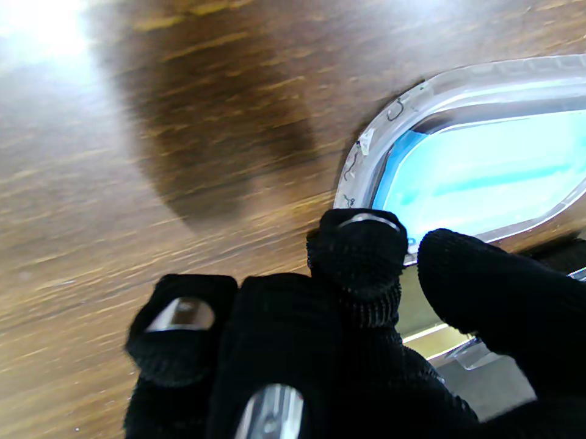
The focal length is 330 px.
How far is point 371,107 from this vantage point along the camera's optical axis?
0.337ft

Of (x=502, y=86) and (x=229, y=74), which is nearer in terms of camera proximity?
(x=229, y=74)

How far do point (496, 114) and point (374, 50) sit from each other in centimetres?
6.1

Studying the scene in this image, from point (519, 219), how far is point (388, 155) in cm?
13.9

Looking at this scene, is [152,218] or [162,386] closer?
[162,386]

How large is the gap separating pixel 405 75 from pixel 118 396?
0.260 m

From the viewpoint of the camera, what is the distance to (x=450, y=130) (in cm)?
11.6

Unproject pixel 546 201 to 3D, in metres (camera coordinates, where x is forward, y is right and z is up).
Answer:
(0.192, 0.156, 0.011)

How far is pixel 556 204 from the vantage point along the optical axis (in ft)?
0.662

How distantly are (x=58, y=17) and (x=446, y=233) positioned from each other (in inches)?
3.79

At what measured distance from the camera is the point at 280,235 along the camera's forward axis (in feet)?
0.470

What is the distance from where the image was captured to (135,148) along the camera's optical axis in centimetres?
9.1

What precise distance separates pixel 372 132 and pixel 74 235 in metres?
0.101

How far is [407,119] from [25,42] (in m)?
0.098

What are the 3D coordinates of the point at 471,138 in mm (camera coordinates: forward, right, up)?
(123, 69, 31)

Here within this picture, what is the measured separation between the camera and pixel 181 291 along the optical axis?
0.224 feet

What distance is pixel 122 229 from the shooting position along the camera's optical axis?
0.371 ft

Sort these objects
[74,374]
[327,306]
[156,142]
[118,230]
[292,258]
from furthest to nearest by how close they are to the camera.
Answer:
1. [74,374]
2. [292,258]
3. [118,230]
4. [156,142]
5. [327,306]

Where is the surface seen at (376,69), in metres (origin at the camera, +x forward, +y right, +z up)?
(0.093, 0.024, 0.043)

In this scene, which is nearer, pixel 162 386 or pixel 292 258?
pixel 162 386

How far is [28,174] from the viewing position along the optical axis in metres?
0.088

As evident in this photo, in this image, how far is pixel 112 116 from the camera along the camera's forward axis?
3.25 inches

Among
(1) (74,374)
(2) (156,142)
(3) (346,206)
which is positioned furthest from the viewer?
(1) (74,374)
